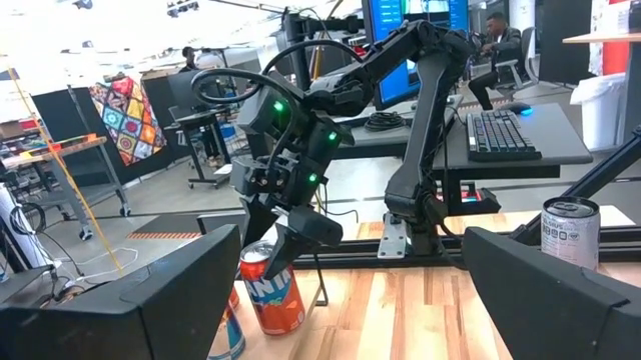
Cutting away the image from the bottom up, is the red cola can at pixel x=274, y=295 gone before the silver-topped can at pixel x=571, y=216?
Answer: yes
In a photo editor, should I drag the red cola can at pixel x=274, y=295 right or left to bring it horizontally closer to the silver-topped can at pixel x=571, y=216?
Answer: right
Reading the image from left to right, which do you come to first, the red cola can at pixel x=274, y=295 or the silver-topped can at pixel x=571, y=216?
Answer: the red cola can
